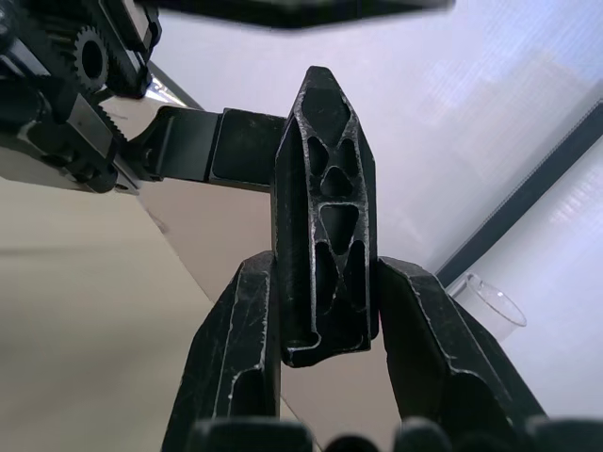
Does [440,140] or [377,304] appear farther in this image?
[440,140]

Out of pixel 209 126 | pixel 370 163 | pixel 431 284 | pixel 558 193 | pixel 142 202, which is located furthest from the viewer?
pixel 558 193

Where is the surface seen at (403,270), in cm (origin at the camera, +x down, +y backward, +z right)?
(1.0, -8.3, 2.2)

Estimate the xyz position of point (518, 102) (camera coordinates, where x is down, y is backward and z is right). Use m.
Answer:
(-0.252, -0.726, 0.429)

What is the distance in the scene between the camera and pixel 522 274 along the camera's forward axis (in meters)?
0.714

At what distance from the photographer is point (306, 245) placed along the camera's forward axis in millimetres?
89

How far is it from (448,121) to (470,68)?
0.375ft

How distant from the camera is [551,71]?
70.1 cm

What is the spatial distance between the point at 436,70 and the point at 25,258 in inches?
31.51

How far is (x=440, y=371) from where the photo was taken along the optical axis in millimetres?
61

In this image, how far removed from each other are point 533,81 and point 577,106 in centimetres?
9.2

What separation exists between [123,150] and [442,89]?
799 mm

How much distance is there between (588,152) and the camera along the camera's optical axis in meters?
0.666

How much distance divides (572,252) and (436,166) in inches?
11.85

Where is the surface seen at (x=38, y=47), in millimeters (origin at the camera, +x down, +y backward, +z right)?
(-41, -81, -60)

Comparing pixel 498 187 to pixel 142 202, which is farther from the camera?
pixel 498 187

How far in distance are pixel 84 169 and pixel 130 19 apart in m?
0.047

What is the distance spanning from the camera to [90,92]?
0.320ft

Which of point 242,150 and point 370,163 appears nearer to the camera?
point 370,163

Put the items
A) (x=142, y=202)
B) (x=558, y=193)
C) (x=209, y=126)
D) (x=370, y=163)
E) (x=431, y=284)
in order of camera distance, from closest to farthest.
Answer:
(x=431, y=284)
(x=370, y=163)
(x=209, y=126)
(x=142, y=202)
(x=558, y=193)

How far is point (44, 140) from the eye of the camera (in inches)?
3.38

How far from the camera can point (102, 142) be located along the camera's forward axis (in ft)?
0.350

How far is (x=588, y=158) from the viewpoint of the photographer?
2.189 ft
